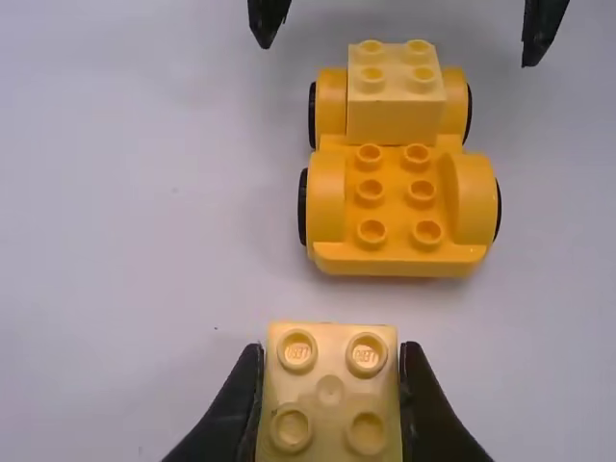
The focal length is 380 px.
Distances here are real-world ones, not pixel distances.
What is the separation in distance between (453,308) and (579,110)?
124 millimetres

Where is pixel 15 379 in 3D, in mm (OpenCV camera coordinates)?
(-91, 44, 113)

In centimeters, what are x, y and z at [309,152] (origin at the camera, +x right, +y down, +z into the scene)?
(-0.3, -3.6, 16.3)

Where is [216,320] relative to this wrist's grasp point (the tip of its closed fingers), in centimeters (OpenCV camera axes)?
(-3.3, -0.7, 2.7)

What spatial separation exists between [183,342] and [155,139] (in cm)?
10.1

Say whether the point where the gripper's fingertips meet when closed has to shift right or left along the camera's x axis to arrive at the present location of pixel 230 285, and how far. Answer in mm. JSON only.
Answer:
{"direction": "left", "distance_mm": 30}

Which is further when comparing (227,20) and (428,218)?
(227,20)

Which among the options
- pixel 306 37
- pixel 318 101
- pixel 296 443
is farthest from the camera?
pixel 306 37

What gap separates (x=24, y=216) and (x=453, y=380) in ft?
0.558

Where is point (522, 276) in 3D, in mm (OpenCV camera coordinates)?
(69, 14, 126)

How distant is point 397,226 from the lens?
0.373 ft

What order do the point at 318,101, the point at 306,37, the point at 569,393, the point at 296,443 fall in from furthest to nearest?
the point at 306,37 → the point at 318,101 → the point at 569,393 → the point at 296,443

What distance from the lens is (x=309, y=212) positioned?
111mm

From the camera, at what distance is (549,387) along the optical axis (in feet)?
0.348

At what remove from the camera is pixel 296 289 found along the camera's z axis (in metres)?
0.127

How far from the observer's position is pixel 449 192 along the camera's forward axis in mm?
114

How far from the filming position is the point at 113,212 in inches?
5.86

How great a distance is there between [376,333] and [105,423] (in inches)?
3.19

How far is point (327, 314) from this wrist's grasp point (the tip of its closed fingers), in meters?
0.028

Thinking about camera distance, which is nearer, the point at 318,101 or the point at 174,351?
the point at 174,351

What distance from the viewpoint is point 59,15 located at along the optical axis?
0.246 metres

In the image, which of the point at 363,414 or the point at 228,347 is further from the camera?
the point at 228,347

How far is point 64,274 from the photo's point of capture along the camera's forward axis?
0.438 ft

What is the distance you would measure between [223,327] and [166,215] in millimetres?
54

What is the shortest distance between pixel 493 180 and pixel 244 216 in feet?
0.287

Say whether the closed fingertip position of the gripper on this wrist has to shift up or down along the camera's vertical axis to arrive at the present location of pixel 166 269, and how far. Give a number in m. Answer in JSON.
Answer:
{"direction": "up", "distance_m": 0.022}

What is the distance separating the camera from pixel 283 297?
0.410 feet
